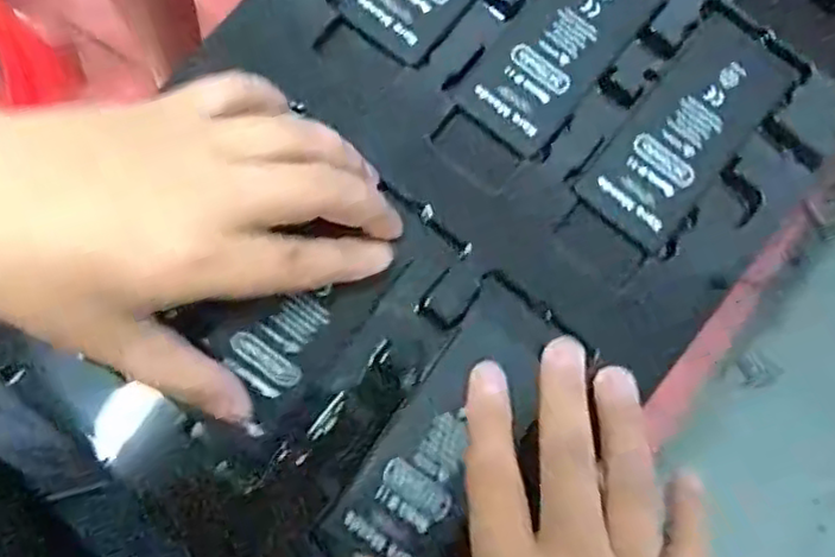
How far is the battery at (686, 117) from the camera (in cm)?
29.6
